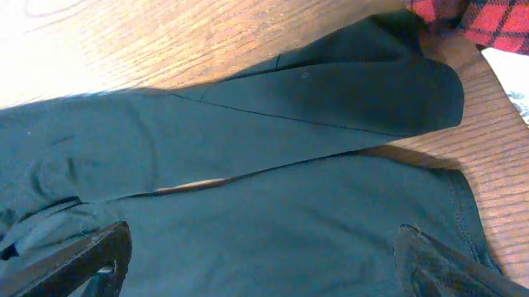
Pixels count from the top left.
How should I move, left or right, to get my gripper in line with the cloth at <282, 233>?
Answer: right
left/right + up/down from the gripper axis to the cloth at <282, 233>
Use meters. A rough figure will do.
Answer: 0.02 to the right and 0.08 down
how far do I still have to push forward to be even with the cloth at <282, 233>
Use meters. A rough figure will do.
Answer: 0.09
